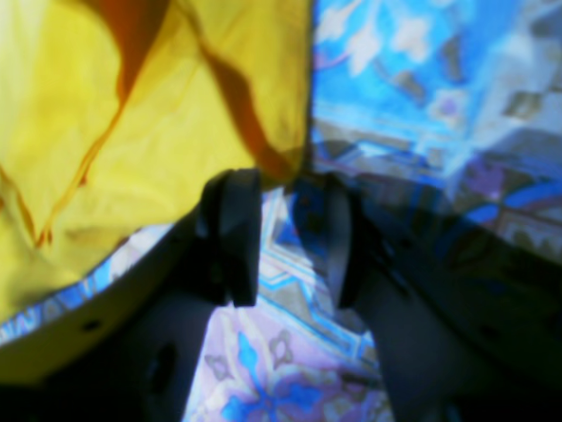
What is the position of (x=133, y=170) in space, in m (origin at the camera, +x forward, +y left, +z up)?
(0.170, 0.077, 0.021)

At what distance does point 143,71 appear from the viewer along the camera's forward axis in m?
0.178

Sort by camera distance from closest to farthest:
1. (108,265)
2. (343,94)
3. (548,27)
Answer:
(548,27)
(343,94)
(108,265)

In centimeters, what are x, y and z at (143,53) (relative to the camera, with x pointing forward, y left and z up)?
(17.6, 7.5, 8.6)

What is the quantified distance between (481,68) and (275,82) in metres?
0.077

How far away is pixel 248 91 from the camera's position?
0.477 feet

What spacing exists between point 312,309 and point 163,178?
0.094 meters

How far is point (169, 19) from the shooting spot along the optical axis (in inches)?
6.54

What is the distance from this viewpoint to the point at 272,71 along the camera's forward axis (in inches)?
5.43

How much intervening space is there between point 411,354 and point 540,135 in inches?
3.01

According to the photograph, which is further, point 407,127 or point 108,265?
point 108,265

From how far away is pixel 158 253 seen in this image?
0.259ft

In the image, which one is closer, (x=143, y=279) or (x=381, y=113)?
(x=143, y=279)

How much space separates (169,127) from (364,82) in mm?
95

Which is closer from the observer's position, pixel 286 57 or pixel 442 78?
pixel 442 78

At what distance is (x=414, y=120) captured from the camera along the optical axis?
0.111m

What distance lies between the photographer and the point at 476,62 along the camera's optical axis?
101 mm

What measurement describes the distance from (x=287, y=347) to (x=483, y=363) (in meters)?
0.106

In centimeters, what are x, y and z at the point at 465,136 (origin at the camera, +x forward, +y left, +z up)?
(10.3, -6.0, 2.4)

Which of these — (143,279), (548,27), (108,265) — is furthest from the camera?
(108,265)

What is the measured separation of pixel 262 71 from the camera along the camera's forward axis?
0.460 feet

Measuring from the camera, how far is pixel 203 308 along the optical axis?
0.087 meters

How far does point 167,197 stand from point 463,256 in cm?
13.0
